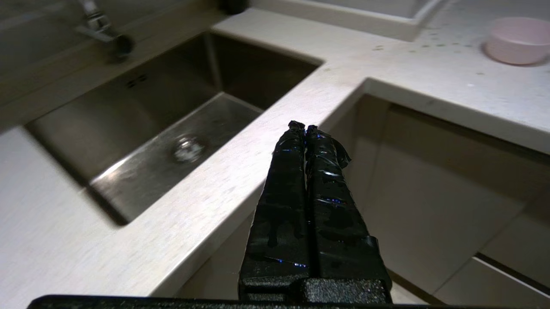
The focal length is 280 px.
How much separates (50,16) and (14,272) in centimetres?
54.4

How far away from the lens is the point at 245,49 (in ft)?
2.382

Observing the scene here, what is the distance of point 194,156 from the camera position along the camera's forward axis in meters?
0.733

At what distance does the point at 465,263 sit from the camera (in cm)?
73.1

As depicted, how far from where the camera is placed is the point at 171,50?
72.6 cm

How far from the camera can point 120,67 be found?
0.668 meters

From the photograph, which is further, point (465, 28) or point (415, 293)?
point (415, 293)

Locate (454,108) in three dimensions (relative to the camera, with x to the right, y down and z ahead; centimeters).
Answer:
(30.5, -8.7, 47.9)

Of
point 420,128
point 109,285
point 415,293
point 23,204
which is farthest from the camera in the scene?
point 415,293

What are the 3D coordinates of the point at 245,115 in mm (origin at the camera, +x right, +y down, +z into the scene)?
(-89, -129, 833)

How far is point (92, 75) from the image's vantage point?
64.6cm

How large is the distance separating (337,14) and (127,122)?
1.931 ft

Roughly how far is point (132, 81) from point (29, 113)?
213 millimetres

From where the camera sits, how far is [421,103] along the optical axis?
510 millimetres

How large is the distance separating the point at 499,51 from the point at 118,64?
0.813m

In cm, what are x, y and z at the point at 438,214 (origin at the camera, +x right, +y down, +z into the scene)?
(39.7, 13.5, 68.2)

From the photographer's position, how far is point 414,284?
3.206 feet

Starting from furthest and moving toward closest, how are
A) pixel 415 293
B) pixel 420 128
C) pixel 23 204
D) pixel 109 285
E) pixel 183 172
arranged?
pixel 415 293 → pixel 183 172 → pixel 420 128 → pixel 23 204 → pixel 109 285

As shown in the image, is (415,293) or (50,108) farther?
(415,293)

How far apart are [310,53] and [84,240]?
534 mm

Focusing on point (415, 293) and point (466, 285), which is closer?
point (466, 285)

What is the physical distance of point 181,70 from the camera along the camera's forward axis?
768mm

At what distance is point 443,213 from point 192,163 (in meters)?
0.627
